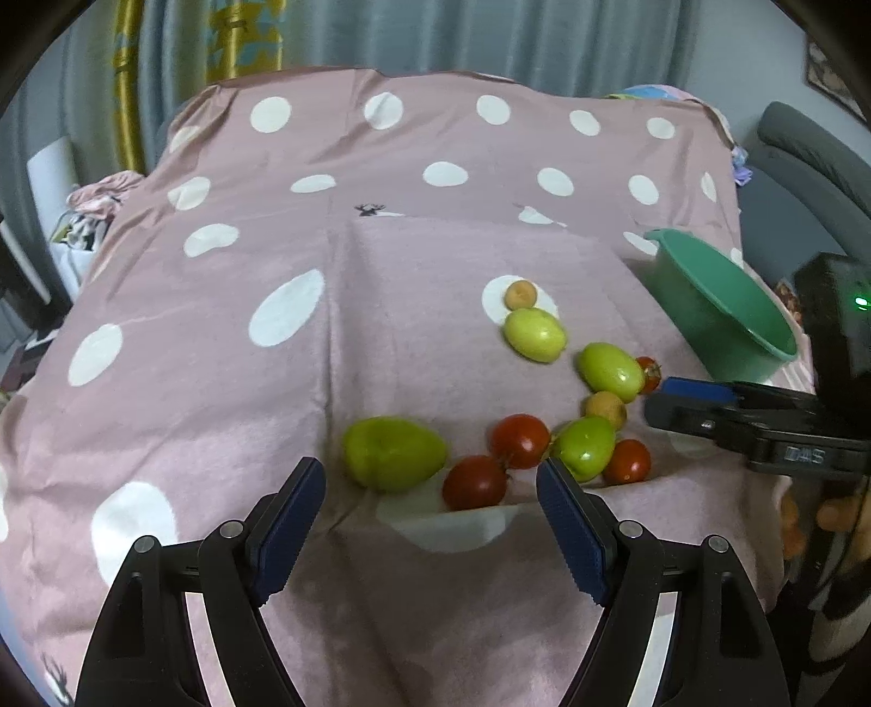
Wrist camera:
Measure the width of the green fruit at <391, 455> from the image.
4.9 centimeters.
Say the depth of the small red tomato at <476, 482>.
14.8 centimeters.
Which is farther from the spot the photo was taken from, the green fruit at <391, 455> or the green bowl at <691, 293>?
The green bowl.
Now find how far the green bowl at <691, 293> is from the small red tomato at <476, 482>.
23.7 centimeters.
